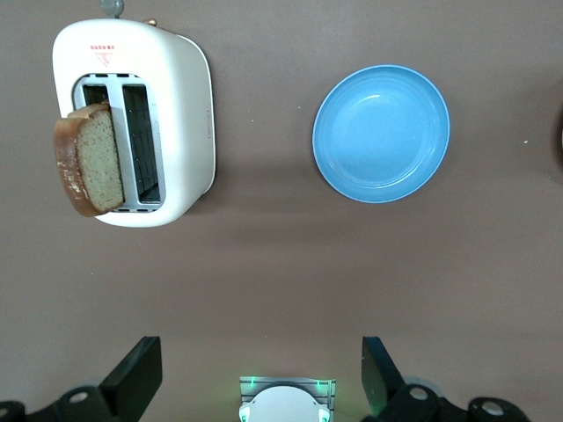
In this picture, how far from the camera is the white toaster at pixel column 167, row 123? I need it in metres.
It's roughly 0.358 metres from the lens.

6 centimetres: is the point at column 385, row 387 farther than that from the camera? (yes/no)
Yes

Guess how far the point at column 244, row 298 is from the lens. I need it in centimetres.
Depth: 62.2 centimetres.

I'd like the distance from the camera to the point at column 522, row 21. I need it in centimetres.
Maybe 45.8 centimetres.

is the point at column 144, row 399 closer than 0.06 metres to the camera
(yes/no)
No

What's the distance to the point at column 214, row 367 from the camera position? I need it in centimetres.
68.1 centimetres or so.

